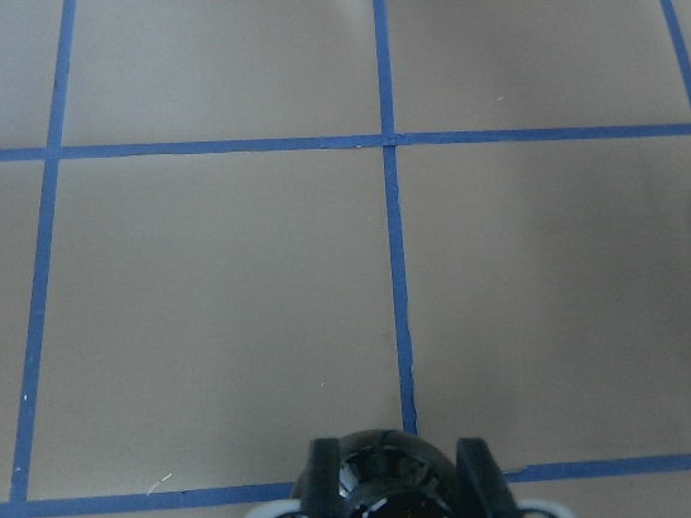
Of the spot at (270, 513) and the spot at (25, 5), the one sitting further away is the spot at (25, 5).
Looking through the camera, the spot at (102, 58) is about 0.45 m away.
From the viewpoint, the spot at (272, 49) is farther than the spot at (51, 310) by approximately 0.07 m.
In camera coordinates, the spot at (342, 13) has a depth of 0.47 m.
The real-world distance between the spot at (270, 513) and the spot at (51, 310) is approximately 0.33 m.
In camera coordinates, the spot at (76, 52) has a depth of 0.45 m.
